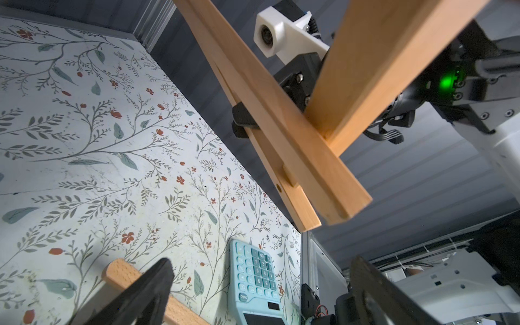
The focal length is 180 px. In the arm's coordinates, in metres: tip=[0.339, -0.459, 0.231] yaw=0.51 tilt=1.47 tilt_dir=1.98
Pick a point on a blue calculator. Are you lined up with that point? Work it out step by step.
Blue calculator: at (253, 297)
Going straight down, the gripper lands: below the picture
Error right in the picture ≈ 0.174 m
Error up in the picture ≈ 0.080 m
Picture right, in the arm's axes = (cos(yaw), sin(yaw)) = (cos(0.51), sin(0.51)) = (0.873, 0.488)
Picture up, in the arm's axes = (-sin(yaw), cos(yaw)) = (-0.488, 0.873)
Move = error right × picture right + error up × picture up = 0.174 × (0.873, 0.488) + 0.080 × (-0.488, 0.873) = (0.113, 0.155) m
New position = tip + move = (0.339, -0.459) + (0.113, 0.155) = (0.452, -0.304) m
Length of the move = √(0.113² + 0.155²) = 0.192 m
Lined up (within 0.02 m)? 0.192 ≥ 0.02, so no
